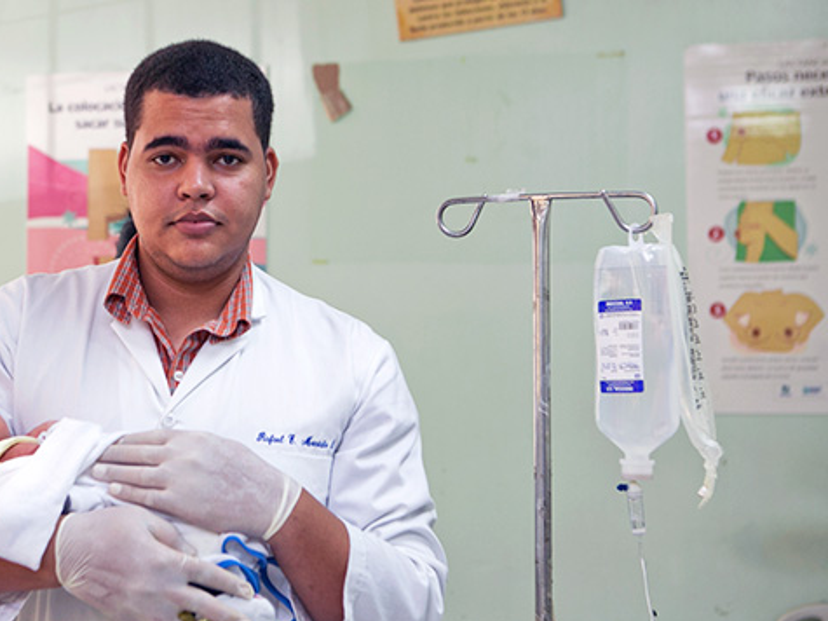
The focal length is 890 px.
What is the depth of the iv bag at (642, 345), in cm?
130.6
